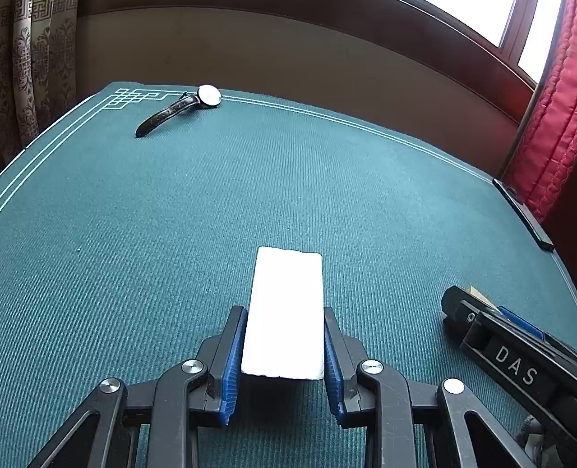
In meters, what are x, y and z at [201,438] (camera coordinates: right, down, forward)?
(-0.035, 0.083, 0.086)

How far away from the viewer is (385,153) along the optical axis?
312mm

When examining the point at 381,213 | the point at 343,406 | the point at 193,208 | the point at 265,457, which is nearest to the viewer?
the point at 343,406

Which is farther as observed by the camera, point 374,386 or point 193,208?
point 193,208

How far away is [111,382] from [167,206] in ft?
0.420

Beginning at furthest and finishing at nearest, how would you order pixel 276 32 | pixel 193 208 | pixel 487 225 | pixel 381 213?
pixel 276 32 → pixel 487 225 → pixel 381 213 → pixel 193 208

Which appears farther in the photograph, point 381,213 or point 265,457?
point 381,213

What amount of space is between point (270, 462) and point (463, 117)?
0.683m

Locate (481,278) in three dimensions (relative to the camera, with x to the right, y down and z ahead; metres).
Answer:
(0.172, 0.038, 0.201)

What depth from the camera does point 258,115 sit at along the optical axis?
0.298 m

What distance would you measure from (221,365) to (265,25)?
1.769ft

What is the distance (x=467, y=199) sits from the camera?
30.2 centimetres

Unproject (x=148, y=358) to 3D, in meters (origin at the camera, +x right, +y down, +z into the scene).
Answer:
(-0.062, 0.056, 0.103)

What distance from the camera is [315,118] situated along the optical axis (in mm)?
332

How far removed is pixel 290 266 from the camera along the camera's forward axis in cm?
12.0

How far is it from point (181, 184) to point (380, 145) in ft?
0.818

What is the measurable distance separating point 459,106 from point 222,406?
26.34 inches

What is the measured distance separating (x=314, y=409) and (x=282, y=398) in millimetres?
15

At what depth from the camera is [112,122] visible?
23.2 centimetres

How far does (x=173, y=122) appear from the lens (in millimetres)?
250

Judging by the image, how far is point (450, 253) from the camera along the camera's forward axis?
0.692 feet

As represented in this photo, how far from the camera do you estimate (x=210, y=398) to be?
67 mm

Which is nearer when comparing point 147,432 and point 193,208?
point 147,432
